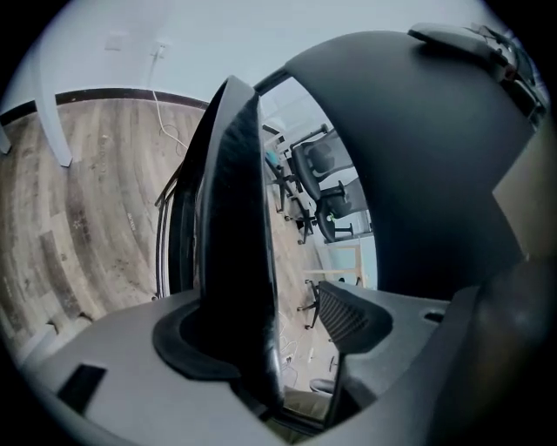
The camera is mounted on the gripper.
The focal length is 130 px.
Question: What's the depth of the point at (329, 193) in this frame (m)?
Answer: 1.35 m

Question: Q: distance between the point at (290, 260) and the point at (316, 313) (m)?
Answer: 0.91 m

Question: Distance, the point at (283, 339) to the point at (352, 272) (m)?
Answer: 1.08 m

